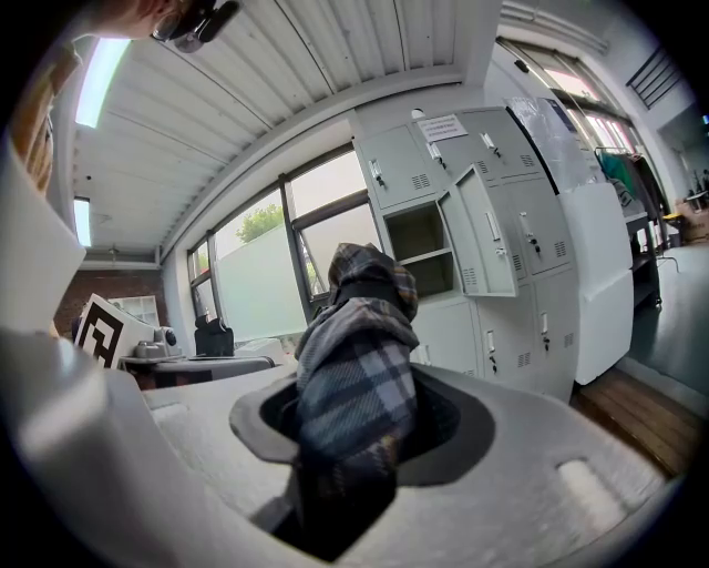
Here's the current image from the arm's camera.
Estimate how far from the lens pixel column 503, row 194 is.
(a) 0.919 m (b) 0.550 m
b

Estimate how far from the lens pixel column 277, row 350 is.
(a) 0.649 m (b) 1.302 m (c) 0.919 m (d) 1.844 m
b

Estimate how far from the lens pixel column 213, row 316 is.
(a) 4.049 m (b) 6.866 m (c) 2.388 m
c

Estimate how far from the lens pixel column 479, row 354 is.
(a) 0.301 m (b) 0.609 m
b

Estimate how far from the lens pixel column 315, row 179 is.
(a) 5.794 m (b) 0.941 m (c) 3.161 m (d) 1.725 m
d

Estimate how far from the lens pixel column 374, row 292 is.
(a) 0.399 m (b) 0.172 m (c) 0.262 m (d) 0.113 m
d

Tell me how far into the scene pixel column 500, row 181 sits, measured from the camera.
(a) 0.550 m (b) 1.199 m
a

